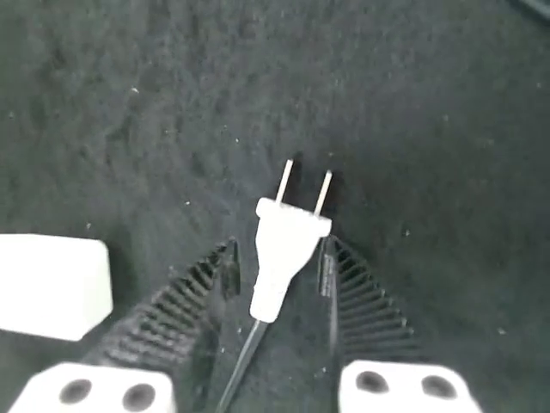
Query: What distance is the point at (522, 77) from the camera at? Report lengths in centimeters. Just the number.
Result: 10.8
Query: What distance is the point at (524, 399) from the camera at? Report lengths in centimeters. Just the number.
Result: 12.8
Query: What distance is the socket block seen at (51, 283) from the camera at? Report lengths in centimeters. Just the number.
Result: 12.6
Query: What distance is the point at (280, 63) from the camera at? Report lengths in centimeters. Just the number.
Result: 11.8
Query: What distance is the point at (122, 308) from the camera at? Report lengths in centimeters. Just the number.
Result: 14.7
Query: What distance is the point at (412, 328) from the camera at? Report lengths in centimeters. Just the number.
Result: 9.0
